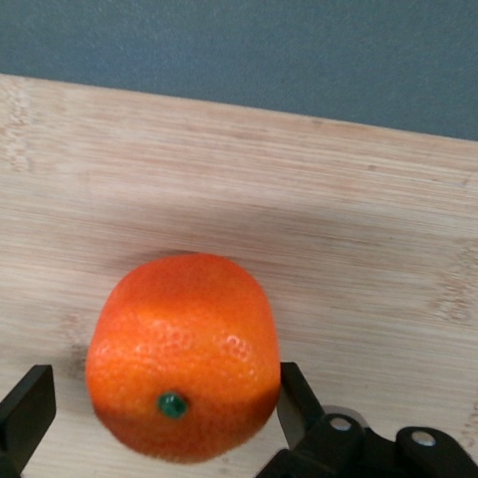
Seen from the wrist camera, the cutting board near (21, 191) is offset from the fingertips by 58 mm left.
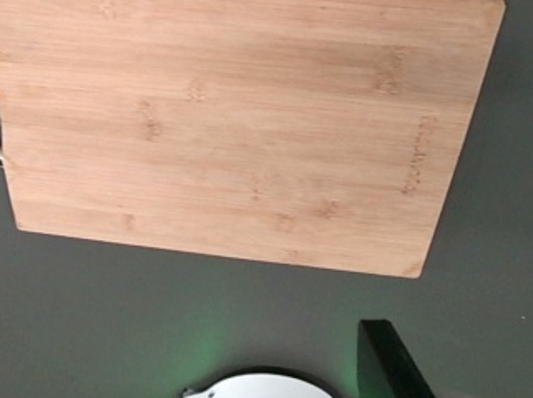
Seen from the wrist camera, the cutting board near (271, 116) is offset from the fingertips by 50 mm right.
